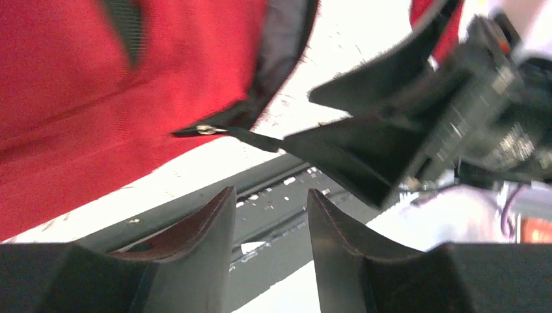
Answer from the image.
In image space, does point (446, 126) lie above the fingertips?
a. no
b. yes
b

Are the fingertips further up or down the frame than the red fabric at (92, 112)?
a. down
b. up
a

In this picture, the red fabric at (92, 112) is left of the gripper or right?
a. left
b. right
a

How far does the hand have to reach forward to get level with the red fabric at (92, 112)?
32 millimetres.

